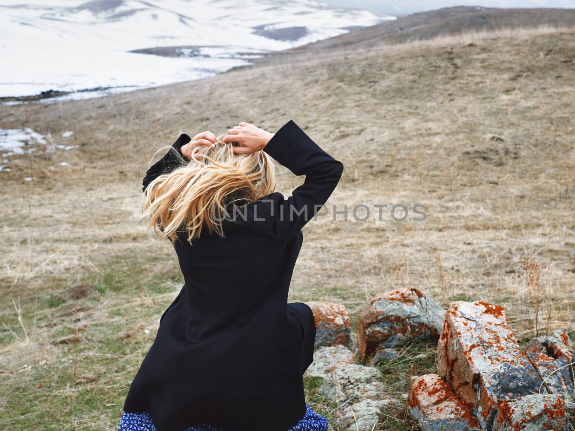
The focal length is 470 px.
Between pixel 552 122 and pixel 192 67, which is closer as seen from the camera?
pixel 552 122

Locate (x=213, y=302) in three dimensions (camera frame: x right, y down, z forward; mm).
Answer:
(-309, 364, 1993)

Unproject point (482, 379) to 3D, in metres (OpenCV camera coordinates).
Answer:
(1.05, 0.89, 2.49)

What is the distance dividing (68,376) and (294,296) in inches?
96.9

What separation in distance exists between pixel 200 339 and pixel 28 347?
3754 millimetres

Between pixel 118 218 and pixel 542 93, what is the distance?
40.0 feet

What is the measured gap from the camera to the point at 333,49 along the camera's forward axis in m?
32.2

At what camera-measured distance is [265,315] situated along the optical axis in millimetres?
2019

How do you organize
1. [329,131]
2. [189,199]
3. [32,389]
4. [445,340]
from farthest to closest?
[329,131] → [32,389] → [445,340] → [189,199]

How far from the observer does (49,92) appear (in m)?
25.4

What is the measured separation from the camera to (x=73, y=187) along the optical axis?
12942 millimetres

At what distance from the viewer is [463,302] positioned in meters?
2.92

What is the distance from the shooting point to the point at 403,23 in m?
45.7

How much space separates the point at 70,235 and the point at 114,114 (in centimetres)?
1203

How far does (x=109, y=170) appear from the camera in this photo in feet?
47.2

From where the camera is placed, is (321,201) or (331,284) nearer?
(321,201)

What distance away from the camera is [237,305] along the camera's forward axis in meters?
1.97

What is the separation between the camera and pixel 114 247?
8.15 meters

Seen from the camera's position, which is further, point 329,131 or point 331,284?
point 329,131

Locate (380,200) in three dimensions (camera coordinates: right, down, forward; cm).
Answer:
(196, -32, 974)

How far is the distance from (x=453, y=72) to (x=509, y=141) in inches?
207

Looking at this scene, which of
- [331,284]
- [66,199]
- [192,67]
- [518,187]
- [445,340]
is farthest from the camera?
[192,67]

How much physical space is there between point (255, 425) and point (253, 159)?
1.16m
